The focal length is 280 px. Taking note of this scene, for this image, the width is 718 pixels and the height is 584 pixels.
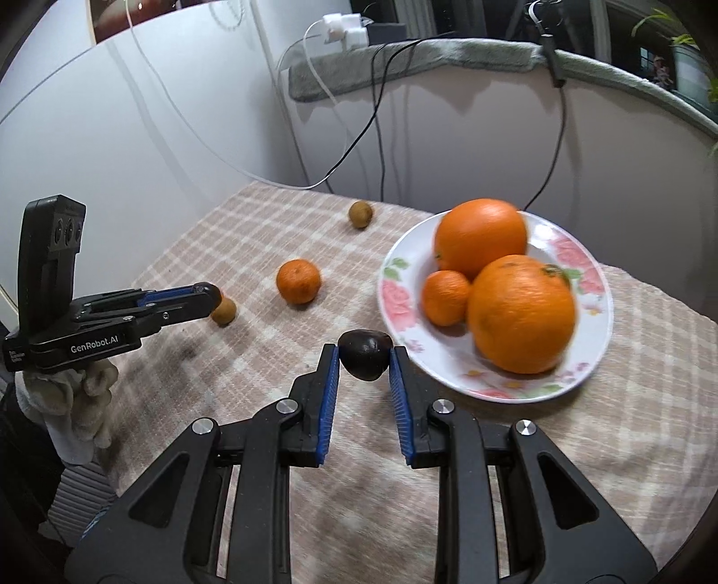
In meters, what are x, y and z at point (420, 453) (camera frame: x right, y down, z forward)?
(0.016, 0.045, 0.063)

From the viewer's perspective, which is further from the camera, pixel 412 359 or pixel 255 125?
pixel 255 125

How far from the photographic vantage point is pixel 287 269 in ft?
0.749

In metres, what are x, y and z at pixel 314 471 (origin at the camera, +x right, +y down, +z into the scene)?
(-0.029, 0.115, 0.141)

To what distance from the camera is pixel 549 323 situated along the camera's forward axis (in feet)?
0.376

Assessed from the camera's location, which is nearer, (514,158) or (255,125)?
(514,158)

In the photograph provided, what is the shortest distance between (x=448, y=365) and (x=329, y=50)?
49.7 cm

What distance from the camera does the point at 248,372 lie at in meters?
0.201

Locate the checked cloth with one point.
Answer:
(628, 404)

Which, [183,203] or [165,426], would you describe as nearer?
[165,426]

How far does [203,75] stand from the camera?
12.18 inches

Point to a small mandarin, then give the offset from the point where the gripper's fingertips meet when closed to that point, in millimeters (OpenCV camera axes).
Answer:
[445,298], offset (52, -28, 41)

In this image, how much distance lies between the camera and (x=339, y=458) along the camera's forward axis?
0.146 meters

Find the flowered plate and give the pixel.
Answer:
(391, 288)

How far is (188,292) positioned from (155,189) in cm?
28.6

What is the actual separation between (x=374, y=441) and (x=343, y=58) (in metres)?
0.492

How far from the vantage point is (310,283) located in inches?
8.88

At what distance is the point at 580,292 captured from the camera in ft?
0.533

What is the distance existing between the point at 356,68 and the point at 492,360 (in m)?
0.435

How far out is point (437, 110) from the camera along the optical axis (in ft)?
1.091
